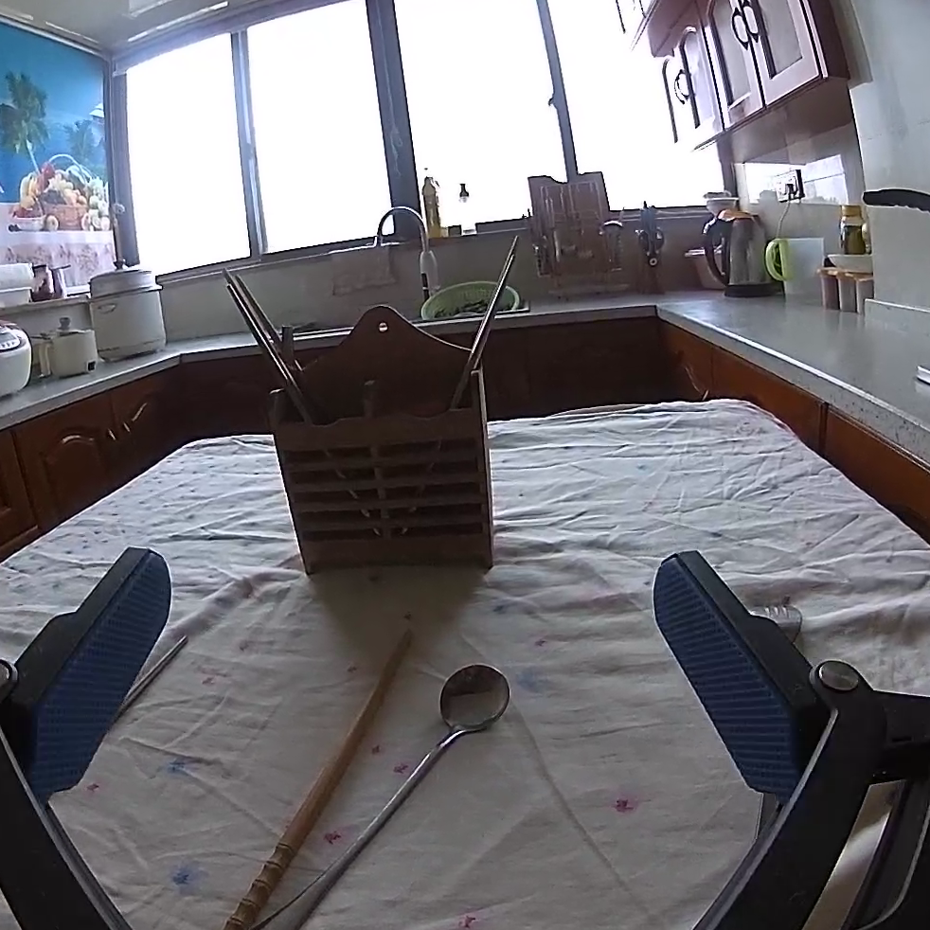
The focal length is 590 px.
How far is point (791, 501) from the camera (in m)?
0.382
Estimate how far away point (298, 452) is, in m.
0.394
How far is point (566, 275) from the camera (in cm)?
179.4
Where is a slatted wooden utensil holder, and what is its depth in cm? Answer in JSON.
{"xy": [393, 483], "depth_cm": 38.7}
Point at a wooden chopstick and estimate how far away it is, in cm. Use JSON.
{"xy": [319, 795], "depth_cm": 19.9}
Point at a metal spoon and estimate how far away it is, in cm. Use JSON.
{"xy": [472, 701], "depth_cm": 24.2}
